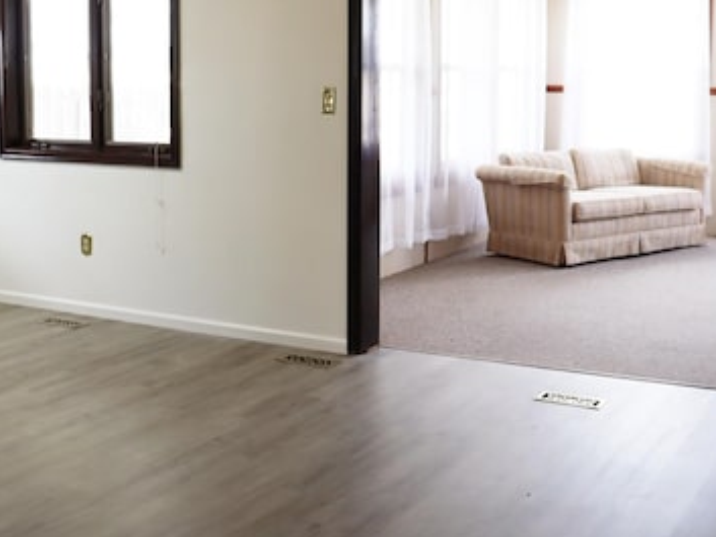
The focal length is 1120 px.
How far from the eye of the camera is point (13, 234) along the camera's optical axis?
6.25m

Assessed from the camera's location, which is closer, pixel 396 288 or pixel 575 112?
pixel 396 288

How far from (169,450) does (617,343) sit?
101 inches

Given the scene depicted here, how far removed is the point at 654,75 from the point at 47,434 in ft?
22.0

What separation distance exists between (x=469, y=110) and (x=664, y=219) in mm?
1676

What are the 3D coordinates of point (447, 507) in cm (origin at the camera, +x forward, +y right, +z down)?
(343, 27, 73)

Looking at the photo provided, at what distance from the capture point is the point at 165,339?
18.2 feet

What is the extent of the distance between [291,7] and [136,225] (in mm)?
1453

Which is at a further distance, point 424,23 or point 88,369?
point 424,23

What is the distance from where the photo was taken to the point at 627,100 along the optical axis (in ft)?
30.7

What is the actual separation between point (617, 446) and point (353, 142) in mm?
1880

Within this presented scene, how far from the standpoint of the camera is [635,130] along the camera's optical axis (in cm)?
936

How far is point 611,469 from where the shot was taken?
12.4ft

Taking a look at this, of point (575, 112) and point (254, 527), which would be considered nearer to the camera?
point (254, 527)

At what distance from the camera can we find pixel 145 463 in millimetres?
3786

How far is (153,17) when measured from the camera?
19.0 ft

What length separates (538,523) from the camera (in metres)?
3.32

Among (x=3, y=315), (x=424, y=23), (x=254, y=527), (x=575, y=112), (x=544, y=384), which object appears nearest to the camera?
(x=254, y=527)

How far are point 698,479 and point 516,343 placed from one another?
1882mm

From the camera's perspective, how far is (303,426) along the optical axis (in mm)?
4199

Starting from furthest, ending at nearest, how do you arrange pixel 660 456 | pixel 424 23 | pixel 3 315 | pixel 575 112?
pixel 575 112
pixel 424 23
pixel 3 315
pixel 660 456

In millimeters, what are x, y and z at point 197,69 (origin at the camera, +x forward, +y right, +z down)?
(5508, -798, -989)

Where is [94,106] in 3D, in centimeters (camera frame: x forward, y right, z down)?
(597, -142, -88)
